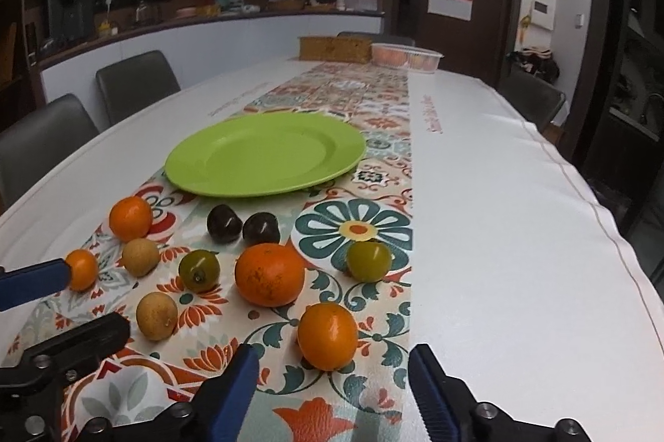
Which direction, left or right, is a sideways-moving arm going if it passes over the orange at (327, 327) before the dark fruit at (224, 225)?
left
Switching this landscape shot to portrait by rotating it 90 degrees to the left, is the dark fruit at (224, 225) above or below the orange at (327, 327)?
below
